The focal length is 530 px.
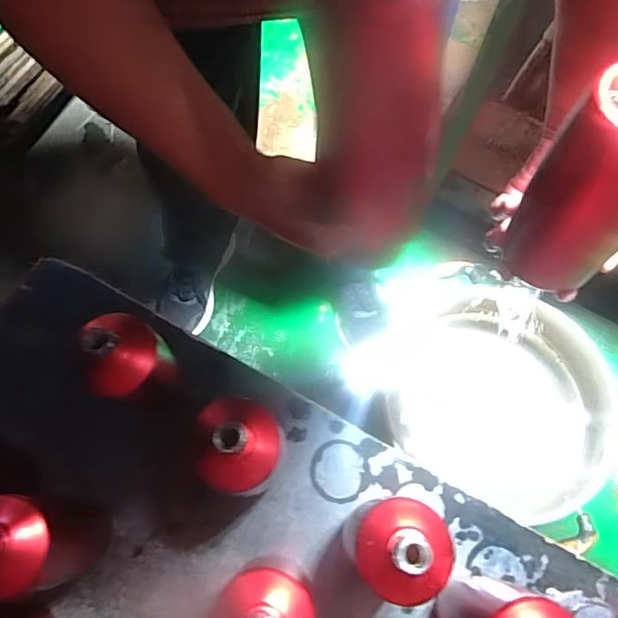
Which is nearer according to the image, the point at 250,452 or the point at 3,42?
the point at 250,452

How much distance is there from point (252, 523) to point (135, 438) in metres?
0.180

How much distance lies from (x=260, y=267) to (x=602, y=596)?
72.7cm

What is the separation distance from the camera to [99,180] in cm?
118.5

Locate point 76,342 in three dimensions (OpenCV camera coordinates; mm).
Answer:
(-307, 43, 689)

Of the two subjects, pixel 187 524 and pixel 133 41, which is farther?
pixel 187 524

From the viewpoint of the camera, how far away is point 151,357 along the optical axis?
48.0 cm

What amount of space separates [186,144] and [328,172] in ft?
0.350

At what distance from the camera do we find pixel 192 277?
3.112ft

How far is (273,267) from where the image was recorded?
3.359 feet

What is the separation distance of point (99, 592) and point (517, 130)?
1111 millimetres

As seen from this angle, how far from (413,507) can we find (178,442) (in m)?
0.307

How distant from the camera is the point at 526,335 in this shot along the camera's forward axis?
0.894m

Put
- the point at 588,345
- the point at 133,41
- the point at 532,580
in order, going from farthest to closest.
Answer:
the point at 588,345 → the point at 532,580 → the point at 133,41

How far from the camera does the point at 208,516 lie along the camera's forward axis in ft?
1.923

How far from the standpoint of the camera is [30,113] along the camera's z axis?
103.4cm

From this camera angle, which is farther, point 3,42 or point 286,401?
point 3,42

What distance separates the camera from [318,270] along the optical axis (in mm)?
1000

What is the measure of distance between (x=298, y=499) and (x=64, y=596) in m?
0.265

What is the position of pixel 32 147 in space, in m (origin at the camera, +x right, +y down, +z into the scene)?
(-0.587, -0.343, 1.103)

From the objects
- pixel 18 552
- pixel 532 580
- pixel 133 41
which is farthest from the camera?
pixel 532 580

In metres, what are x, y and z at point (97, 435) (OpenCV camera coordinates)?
(-0.262, 0.156, 0.646)

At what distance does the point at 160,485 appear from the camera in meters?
0.607
